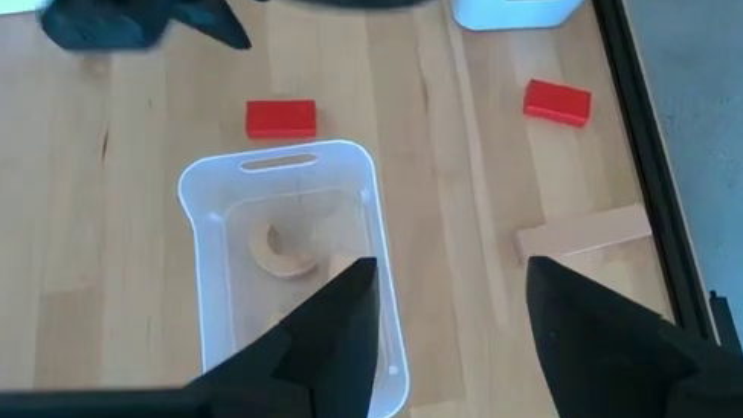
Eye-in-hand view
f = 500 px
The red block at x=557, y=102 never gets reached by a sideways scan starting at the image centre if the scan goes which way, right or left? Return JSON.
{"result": "left"}
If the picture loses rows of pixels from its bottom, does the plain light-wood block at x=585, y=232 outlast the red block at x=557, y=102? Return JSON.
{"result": "no"}
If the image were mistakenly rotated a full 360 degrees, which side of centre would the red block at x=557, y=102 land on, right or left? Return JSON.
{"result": "right"}
